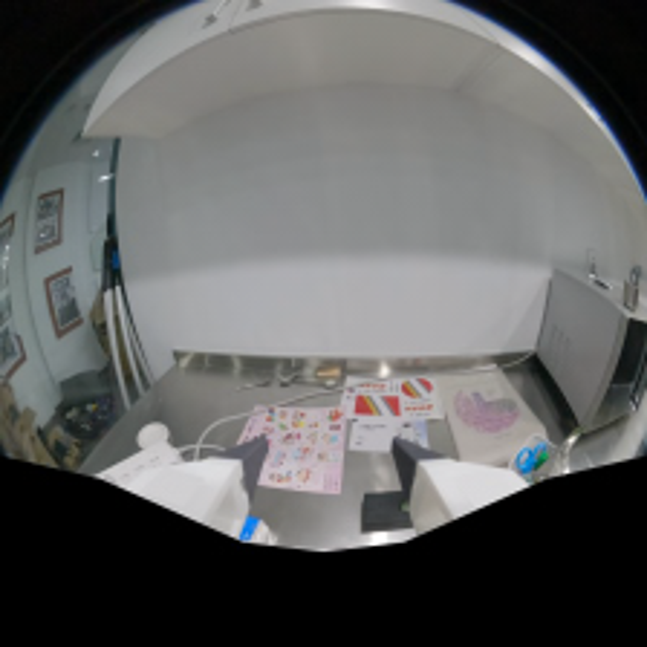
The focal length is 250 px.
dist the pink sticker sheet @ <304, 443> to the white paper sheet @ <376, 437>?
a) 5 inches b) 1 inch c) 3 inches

a) 5 inches

